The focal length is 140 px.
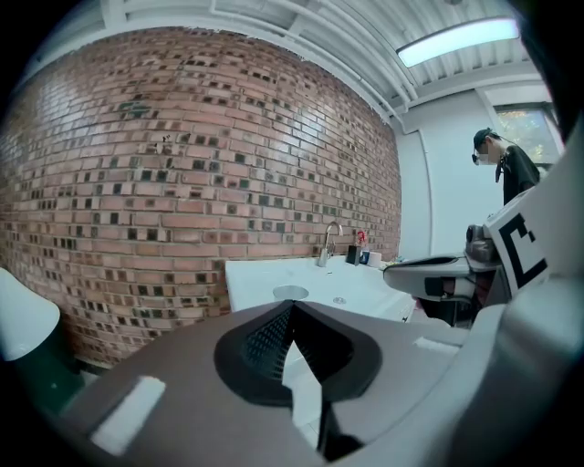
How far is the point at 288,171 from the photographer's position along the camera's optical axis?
691 millimetres

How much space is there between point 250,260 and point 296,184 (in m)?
0.46

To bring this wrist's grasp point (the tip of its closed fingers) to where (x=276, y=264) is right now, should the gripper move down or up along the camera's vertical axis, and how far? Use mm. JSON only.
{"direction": "down", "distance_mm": 103}

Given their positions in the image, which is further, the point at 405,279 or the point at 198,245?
the point at 198,245

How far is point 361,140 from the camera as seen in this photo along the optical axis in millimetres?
1007

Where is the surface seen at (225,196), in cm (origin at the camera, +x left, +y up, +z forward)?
(28.4, 15.7, 55.4)

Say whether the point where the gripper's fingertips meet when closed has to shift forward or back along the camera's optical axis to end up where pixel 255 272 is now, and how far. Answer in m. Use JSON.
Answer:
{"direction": "forward", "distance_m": 0.464}

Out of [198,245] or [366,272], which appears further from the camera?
[366,272]

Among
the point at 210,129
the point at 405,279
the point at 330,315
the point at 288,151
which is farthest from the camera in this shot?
the point at 288,151

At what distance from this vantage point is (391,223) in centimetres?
130.6

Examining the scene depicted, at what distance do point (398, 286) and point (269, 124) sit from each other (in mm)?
842

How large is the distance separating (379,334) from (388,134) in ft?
7.22

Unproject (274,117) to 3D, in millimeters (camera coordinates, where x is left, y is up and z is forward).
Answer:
(94, 641, 626)

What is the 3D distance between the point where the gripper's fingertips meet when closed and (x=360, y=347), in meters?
0.07

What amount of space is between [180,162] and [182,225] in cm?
26.7

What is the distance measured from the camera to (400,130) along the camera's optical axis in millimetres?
1378

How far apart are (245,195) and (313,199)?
381 millimetres

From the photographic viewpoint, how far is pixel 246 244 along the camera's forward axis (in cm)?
61.3

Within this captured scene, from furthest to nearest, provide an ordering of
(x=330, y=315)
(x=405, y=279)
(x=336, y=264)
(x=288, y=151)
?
(x=336, y=264)
(x=288, y=151)
(x=405, y=279)
(x=330, y=315)

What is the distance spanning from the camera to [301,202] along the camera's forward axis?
2.426 ft

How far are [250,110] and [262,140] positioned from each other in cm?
18.8

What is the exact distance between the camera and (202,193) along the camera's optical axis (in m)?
0.51

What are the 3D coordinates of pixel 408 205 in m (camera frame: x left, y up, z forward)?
(-1.457, 0.338, 1.392)

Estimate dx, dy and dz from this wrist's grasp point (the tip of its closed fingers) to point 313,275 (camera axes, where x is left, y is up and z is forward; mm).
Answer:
(-100, -153, 538)

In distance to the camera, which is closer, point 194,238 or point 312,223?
point 194,238

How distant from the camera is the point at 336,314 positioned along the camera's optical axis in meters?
0.08

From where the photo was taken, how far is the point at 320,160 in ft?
2.59
